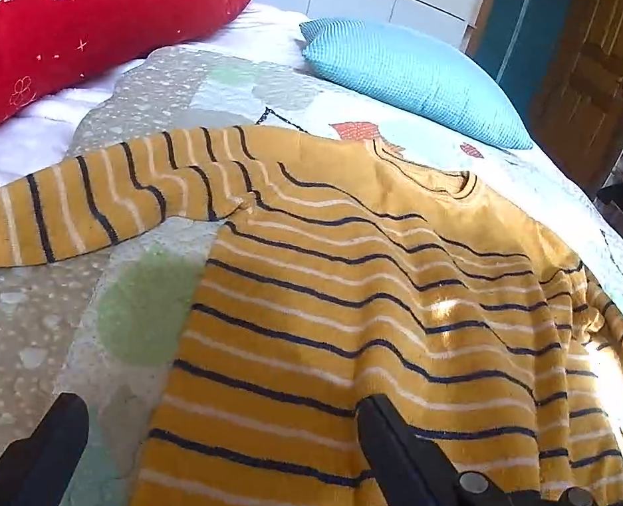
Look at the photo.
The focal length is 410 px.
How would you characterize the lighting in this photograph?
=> Bright, with patches of sunlight
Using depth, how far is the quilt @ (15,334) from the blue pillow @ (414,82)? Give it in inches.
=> 24.9 in
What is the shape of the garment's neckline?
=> Round
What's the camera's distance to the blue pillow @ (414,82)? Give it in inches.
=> 24.0 in
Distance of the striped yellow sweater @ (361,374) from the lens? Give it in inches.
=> 8.5 in
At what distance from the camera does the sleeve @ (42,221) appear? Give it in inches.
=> 8.5 in
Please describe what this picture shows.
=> A long-sleeved garment with dark and pale stripes is spread out on a bed with cushions, while dark gripper fingers are visible at the bottom edge.
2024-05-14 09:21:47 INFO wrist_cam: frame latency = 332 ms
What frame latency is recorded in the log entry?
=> 332 ms
